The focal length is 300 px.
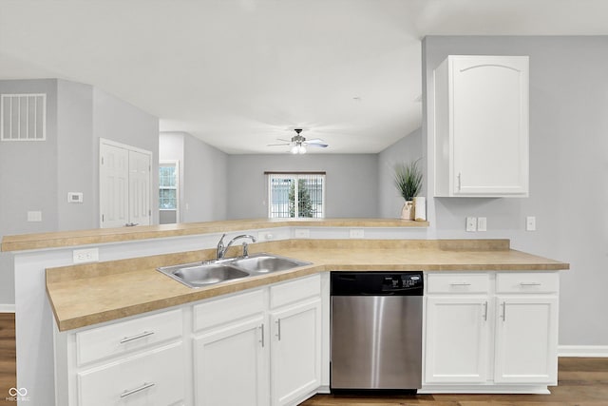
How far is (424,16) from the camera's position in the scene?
7.30 feet

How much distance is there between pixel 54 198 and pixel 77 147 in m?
0.63

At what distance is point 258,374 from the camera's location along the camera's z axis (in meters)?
1.64

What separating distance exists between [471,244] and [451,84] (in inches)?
49.9

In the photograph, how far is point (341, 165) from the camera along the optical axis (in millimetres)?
8727

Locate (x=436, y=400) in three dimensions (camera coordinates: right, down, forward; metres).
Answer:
(0.85, 1.27, 1.96)

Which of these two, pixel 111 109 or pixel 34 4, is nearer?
pixel 34 4

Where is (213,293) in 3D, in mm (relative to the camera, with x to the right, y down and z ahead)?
(-422, 420, 1418)

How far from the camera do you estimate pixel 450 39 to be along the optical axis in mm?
2490

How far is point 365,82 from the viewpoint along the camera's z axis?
347 centimetres

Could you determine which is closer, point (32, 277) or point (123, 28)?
point (32, 277)

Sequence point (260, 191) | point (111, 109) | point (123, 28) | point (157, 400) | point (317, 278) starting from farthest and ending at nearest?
point (260, 191) > point (111, 109) > point (123, 28) > point (317, 278) > point (157, 400)

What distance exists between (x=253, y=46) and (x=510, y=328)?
289cm

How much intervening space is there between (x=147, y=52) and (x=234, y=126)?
276 cm

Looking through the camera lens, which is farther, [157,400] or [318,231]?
[318,231]

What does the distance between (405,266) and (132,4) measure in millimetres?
2548

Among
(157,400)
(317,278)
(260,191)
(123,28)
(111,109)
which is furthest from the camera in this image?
(260,191)

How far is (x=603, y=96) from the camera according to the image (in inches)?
97.7

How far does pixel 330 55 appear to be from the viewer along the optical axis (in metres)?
2.85

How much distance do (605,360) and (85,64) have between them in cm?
534

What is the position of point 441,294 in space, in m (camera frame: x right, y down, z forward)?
(0.87, 0.58, 1.94)

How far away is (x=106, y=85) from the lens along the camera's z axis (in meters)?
3.60

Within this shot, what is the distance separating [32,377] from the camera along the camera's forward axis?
1.49 m
